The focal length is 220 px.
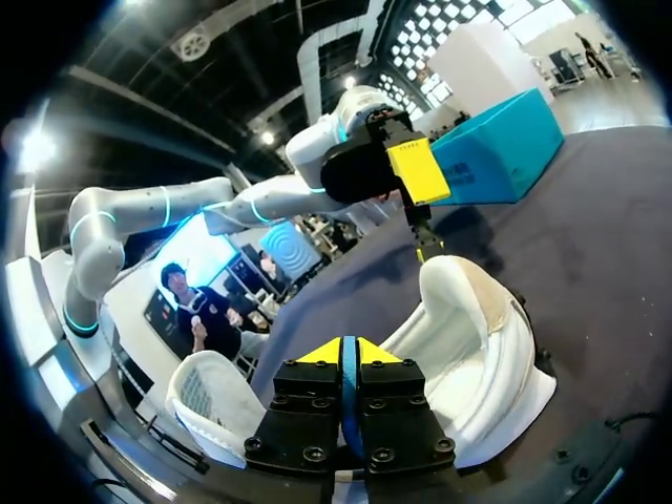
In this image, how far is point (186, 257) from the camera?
1735 millimetres

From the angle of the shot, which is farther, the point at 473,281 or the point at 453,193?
the point at 453,193

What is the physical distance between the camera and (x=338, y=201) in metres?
0.242

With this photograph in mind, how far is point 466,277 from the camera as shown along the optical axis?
8.9cm

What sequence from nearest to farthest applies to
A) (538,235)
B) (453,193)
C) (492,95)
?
1. (538,235)
2. (453,193)
3. (492,95)

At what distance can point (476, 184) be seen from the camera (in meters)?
0.350

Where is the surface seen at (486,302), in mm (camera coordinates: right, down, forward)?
(57, 19, 79)

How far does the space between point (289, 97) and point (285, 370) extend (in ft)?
22.297

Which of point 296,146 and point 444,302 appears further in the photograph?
point 296,146

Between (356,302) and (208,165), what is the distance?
6531 mm

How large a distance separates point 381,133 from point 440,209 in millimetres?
401

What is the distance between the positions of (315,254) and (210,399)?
3298 millimetres

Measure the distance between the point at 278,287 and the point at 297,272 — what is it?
1.605m

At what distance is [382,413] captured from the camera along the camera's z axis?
0.201 ft

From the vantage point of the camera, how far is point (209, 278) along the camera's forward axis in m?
1.801

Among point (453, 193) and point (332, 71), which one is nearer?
point (453, 193)

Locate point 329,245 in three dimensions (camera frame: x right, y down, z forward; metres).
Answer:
(-0.464, -0.280, 4.748)

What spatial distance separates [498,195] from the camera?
31.4cm

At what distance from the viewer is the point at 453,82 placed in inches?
157.12

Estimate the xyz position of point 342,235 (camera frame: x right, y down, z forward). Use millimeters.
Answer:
(-144, -410, 4029)

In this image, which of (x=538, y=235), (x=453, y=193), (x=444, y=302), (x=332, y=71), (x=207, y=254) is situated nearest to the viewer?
(x=444, y=302)

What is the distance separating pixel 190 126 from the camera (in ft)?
10.908

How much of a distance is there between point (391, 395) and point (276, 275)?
481.7cm
